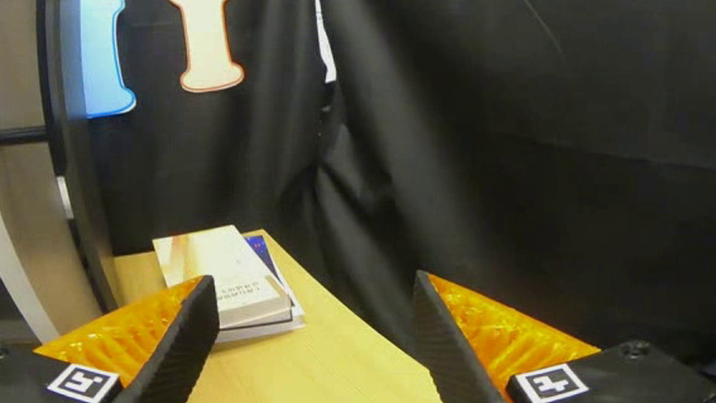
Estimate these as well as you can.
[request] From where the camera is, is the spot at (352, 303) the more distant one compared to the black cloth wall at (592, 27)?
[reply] Yes.
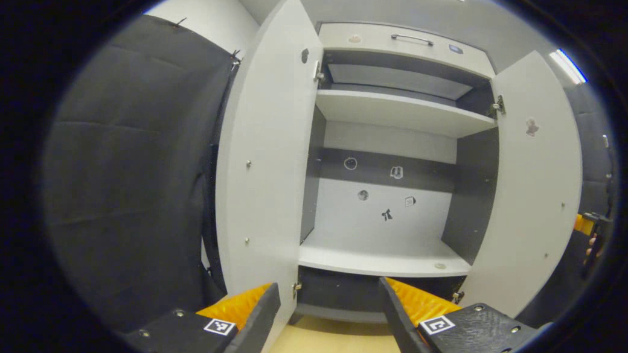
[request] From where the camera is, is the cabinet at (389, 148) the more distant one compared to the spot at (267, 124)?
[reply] Yes.
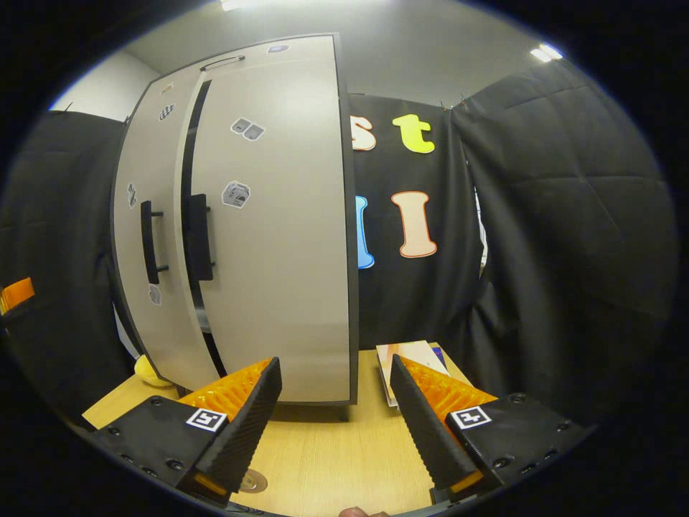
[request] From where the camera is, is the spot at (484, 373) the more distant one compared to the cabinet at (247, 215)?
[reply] Yes.
